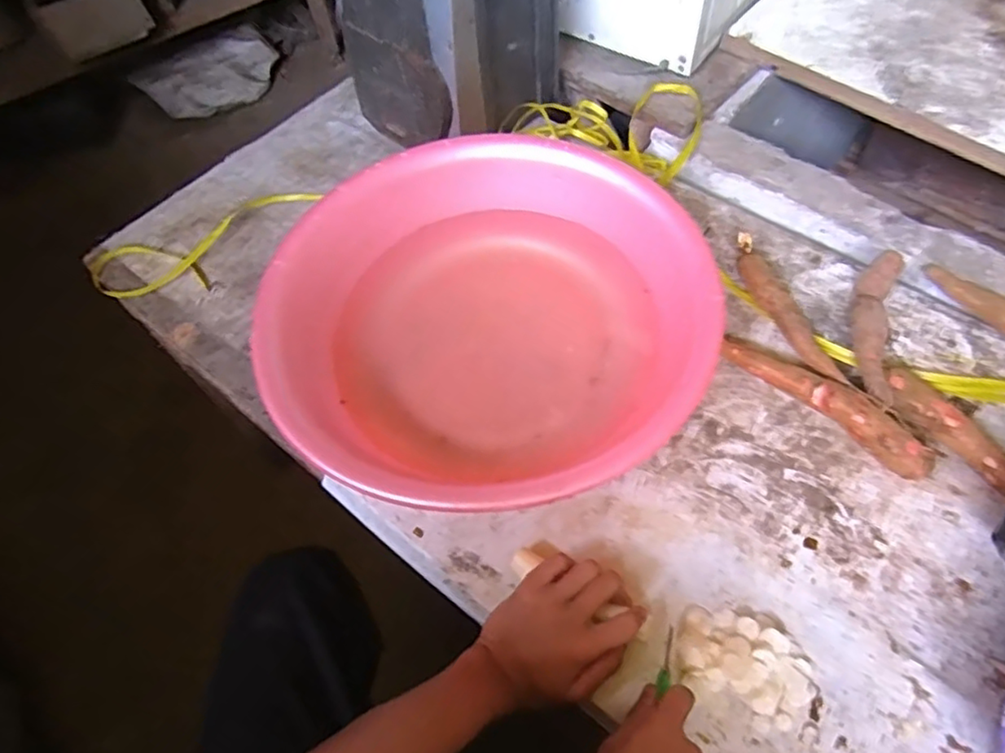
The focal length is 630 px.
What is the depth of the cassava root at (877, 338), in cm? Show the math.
Opposite edges: (889, 249), (877, 400)
Physical size: about 15.5 cm
Apparent size = sqrt((889 - 877)^2 + (400 - 249)^2) = 151 px
Distance from the camera = focal length * physical size / apparent size = 630 * 15.5 / 151 = 64.7 cm
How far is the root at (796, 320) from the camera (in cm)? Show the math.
Opposite edges: (741, 231), (851, 387)
Physical size: about 20.1 cm
Apparent size = sqrt((851 - 741)^2 + (387 - 231)^2) = 191 px
Distance from the camera = focal length * physical size / apparent size = 630 * 20.1 / 191 = 66.3 cm
